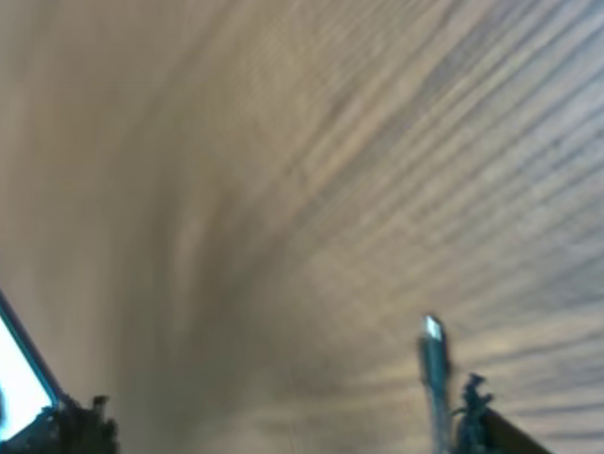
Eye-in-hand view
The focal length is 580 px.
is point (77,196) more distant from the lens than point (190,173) Yes
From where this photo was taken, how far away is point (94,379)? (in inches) 19.4 in
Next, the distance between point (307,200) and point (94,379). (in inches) 12.2 in
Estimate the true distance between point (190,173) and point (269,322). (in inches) 4.2 in
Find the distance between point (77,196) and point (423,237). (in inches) 13.0 in
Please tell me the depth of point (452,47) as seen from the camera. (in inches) 8.8 in
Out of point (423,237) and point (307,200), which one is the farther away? Point (307,200)
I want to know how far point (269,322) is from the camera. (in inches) 12.6 in
